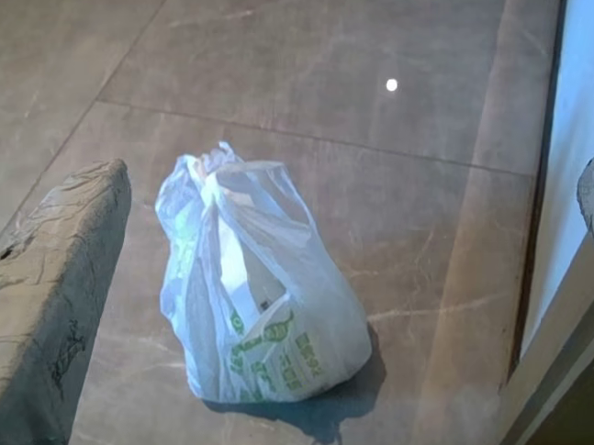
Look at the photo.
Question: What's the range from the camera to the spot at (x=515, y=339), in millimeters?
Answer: 817 millimeters.

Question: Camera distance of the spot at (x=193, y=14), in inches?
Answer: 51.5 inches.

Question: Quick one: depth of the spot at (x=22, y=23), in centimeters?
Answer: 135.8 centimeters.

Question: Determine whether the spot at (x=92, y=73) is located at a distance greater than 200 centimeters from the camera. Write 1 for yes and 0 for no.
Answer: 0

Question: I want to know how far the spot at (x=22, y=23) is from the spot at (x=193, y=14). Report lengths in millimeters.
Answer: 405 millimeters.

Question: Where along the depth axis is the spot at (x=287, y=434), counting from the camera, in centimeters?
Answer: 78.1 centimeters.

